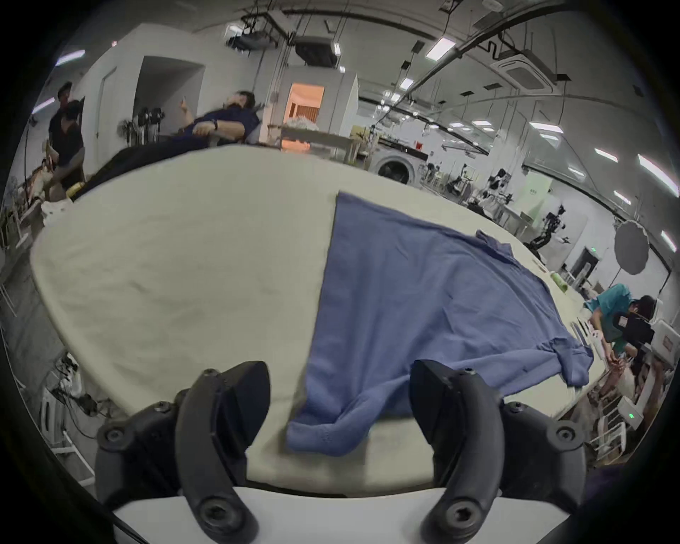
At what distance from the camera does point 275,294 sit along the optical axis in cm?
18.9

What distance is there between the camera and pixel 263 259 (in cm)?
22.2

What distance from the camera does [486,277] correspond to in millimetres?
343

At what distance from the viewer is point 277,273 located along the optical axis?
0.21 metres

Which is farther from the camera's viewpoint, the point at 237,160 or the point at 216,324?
the point at 237,160

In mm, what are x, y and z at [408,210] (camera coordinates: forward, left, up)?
(549, -200, 181)

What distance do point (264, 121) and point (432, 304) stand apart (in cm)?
719.8

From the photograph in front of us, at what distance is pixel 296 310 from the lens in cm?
18.2

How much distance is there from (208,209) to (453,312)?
0.40m

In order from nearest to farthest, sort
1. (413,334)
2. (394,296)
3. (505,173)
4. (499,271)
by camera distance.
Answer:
(413,334)
(394,296)
(499,271)
(505,173)

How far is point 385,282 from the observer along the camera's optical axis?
0.25 m

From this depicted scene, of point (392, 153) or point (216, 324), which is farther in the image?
point (392, 153)

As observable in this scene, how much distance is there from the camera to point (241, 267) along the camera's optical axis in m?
0.20

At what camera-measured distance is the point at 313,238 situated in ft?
0.94

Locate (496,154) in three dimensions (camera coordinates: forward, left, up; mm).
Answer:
(4780, -5413, 4120)

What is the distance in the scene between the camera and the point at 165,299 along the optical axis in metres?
0.14

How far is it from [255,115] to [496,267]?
5.440ft

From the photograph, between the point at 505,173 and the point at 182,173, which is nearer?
the point at 182,173

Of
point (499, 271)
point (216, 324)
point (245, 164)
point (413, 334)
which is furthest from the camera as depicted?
point (245, 164)

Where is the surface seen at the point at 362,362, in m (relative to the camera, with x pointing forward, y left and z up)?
(0.159, -0.018, -0.077)

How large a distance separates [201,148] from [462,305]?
133.6cm

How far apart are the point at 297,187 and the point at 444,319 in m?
0.43

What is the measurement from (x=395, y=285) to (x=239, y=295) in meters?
0.18
